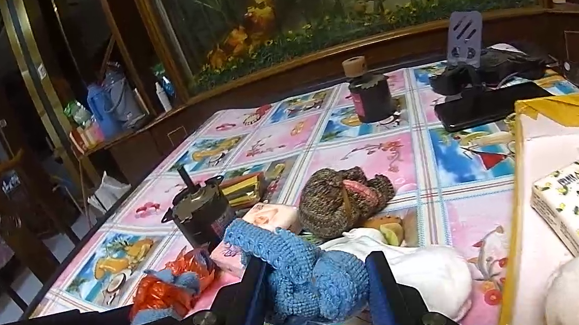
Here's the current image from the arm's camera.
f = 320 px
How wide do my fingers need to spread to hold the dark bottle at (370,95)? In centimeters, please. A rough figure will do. 6
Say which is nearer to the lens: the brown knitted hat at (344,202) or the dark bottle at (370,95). brown knitted hat
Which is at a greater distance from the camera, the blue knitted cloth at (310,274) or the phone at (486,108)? phone
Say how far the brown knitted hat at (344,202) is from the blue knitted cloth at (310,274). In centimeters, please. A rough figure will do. 14
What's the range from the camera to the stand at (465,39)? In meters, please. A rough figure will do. 0.37
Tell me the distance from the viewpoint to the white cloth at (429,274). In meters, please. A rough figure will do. 0.17
